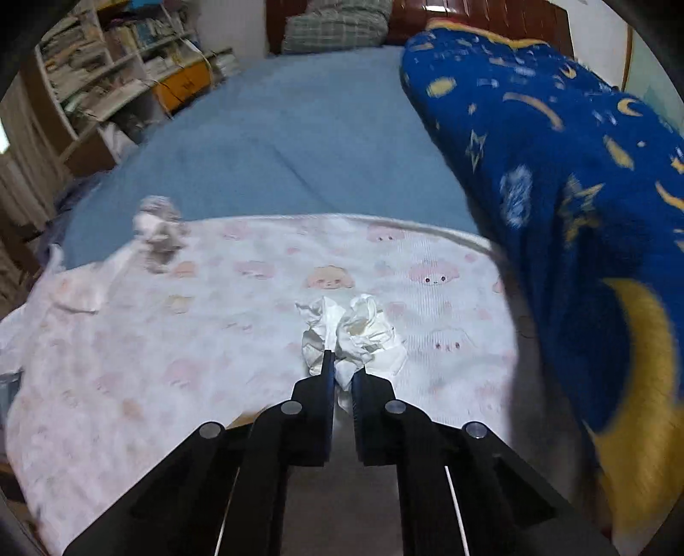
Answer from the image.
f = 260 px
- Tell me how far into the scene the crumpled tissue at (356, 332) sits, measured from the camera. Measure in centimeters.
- Maybe 14.6 centimeters.
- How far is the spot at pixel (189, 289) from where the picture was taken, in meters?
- The spot at pixel (189, 289) sits about 0.222 meters away.
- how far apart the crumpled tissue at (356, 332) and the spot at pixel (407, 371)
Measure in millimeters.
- It's about 54 millimeters.
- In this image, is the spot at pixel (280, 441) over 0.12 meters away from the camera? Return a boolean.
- false
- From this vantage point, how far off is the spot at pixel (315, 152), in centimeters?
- About 33.3 centimeters from the camera.
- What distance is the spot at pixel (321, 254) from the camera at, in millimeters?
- I'd say 229 millimeters.
